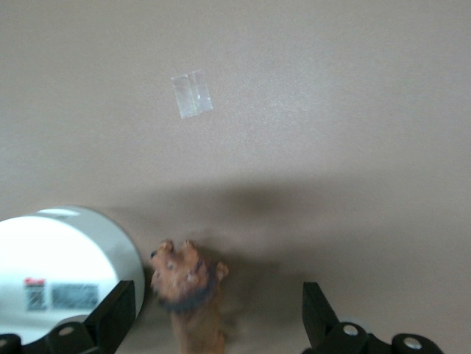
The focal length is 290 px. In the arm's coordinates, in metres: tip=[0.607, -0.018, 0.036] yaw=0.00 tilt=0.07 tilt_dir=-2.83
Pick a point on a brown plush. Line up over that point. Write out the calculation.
Brown plush: pixel (187, 278)
Going straight down, the gripper lands at: (219, 288)
Gap right in the picture ≈ -0.013 m
Gap up in the picture ≈ 0.016 m
Picture right, in the arm's axes = (cos(yaw), sin(yaw)) = (cos(0.00), sin(0.00)) = (1.000, 0.000)
Picture up, in the arm's axes = (-sin(yaw), cos(yaw)) = (0.000, 1.000)
Move = gap right × picture right + gap up × picture up = -0.013 × (1.000, 0.000) + 0.016 × (0.000, 1.000) = (-0.013, 0.016) m
New position = tip + move = (0.607, -0.018) + (-0.013, 0.016) = (0.594, -0.002) m
Length of the move = √((-0.013)² + 0.016²) = 0.021 m
Lined up before moving (within 0.02 m)? 0.021 ≥ 0.02, so no
